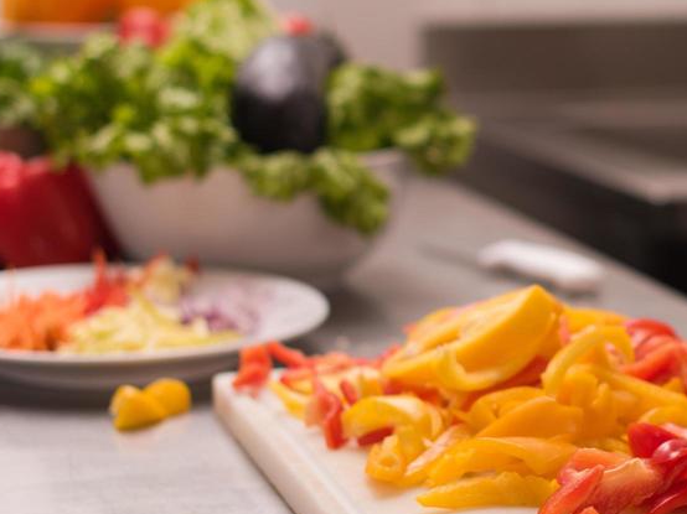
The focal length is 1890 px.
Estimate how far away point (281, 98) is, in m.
1.51
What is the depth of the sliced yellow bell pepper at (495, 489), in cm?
96.1
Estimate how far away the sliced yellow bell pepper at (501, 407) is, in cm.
101.9
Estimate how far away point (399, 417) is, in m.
1.04
